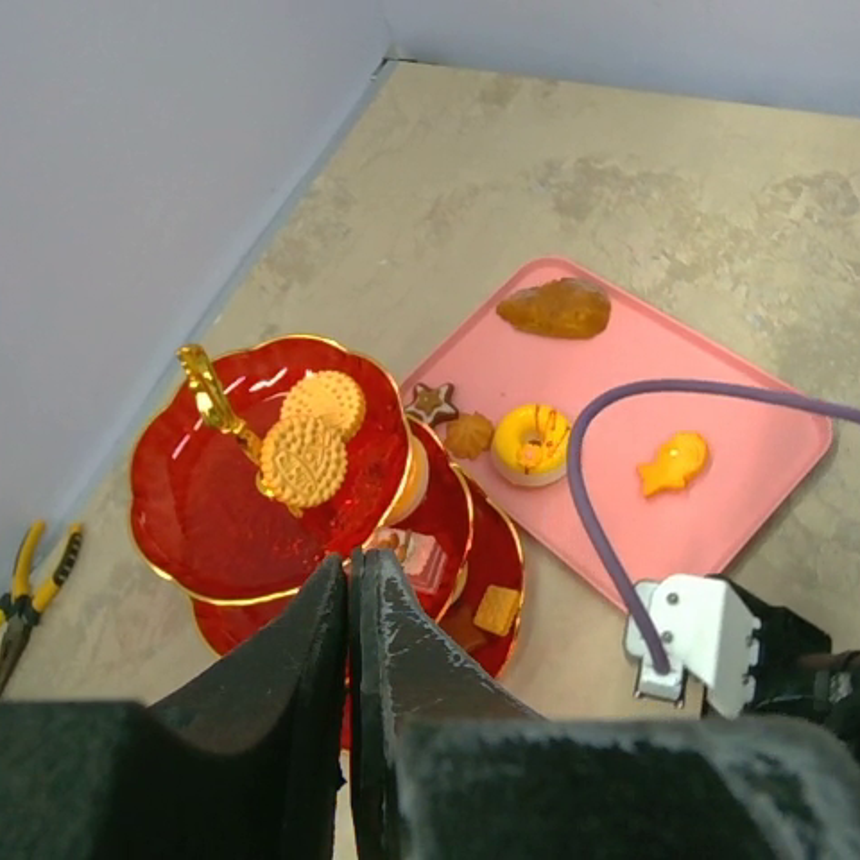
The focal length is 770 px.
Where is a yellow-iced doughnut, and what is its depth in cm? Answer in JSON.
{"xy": [529, 448], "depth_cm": 60.5}
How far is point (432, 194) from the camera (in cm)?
81.2
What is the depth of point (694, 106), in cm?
76.9
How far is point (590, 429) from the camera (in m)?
0.630
